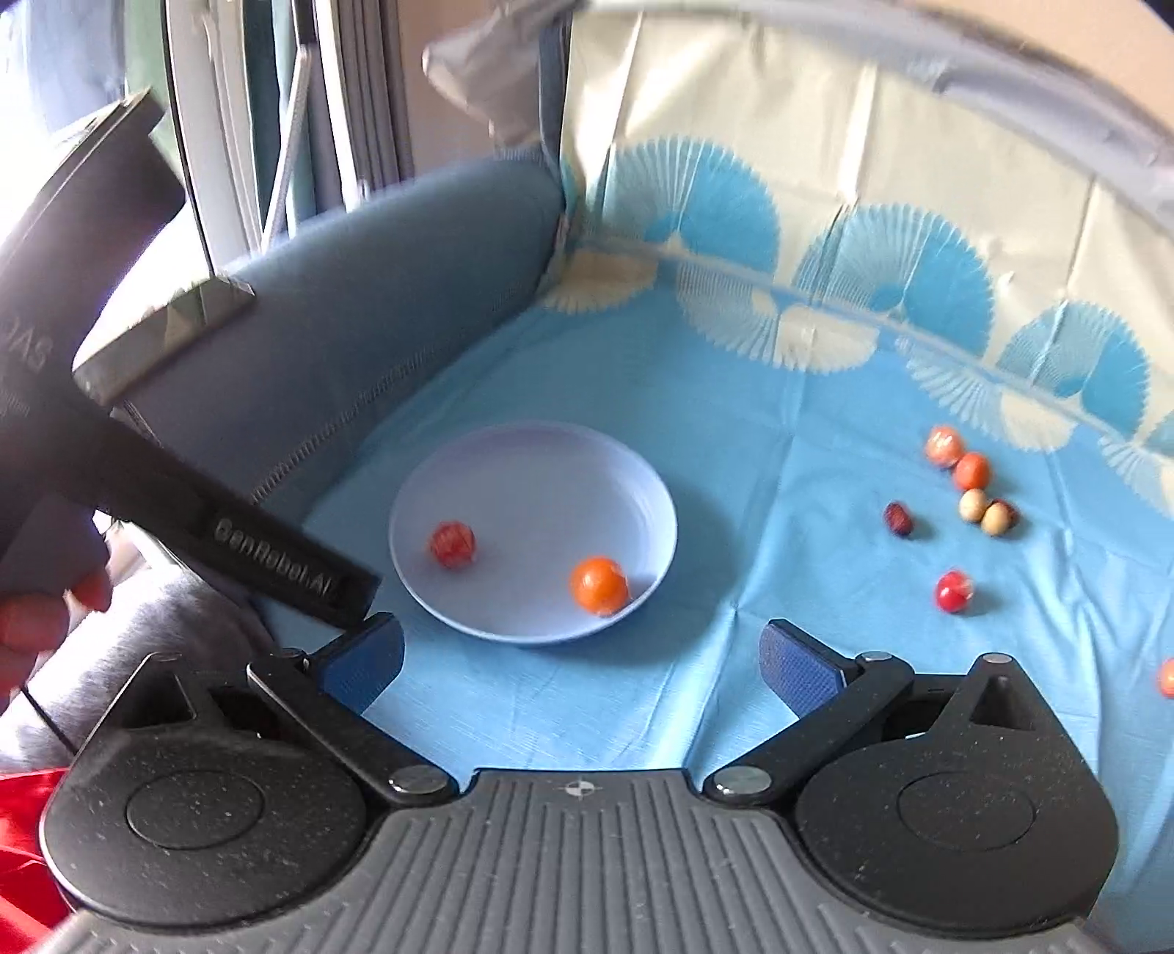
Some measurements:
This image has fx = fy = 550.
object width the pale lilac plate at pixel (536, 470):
20.0 cm.
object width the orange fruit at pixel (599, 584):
3.5 cm.
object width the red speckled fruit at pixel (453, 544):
3.3 cm.
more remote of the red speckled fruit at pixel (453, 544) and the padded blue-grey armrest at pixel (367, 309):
The padded blue-grey armrest.
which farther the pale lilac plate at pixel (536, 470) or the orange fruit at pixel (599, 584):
The pale lilac plate.
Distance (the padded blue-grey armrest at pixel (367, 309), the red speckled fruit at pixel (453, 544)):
23.4 cm.
